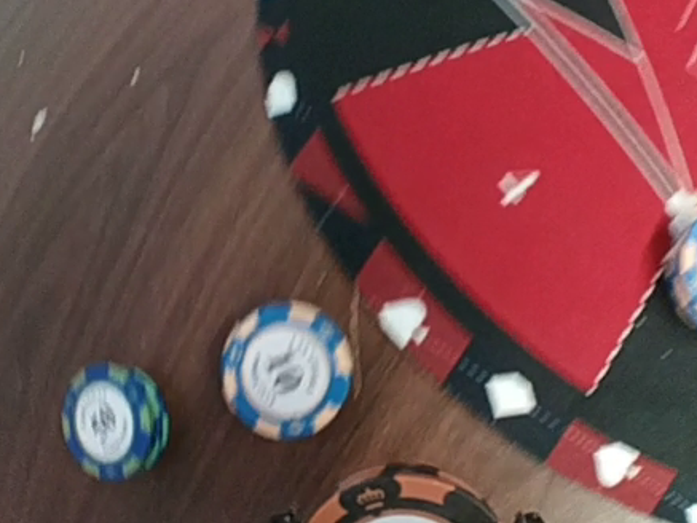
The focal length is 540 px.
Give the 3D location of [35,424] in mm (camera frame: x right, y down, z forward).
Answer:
(-131, 67, 192)

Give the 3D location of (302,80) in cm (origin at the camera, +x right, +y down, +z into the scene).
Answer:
(-1.8, -6.8, 19.3)

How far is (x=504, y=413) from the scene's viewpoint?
0.159 metres

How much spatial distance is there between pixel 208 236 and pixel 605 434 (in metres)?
0.152

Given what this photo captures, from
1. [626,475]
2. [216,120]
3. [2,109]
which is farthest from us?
[2,109]

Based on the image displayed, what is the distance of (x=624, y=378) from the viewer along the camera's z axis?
0.503ft

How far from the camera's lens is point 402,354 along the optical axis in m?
0.170

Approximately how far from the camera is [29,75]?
22.8cm

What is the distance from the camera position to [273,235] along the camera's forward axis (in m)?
0.187

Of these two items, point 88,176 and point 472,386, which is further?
point 88,176

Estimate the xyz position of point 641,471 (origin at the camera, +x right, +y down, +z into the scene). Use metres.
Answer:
(0.094, 0.068, 0.146)

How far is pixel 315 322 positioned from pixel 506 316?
6.0 centimetres

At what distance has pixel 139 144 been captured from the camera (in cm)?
20.5

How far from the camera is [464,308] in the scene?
0.167m

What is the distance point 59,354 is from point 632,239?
0.717 feet

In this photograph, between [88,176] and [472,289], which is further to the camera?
[88,176]

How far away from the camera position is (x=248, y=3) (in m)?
0.209

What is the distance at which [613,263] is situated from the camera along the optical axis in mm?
161

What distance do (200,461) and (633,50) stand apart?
0.220 m

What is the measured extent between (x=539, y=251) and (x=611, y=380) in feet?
0.159

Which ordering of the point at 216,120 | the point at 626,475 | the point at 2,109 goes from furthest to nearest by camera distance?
the point at 2,109
the point at 216,120
the point at 626,475

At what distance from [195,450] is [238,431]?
0.061ft
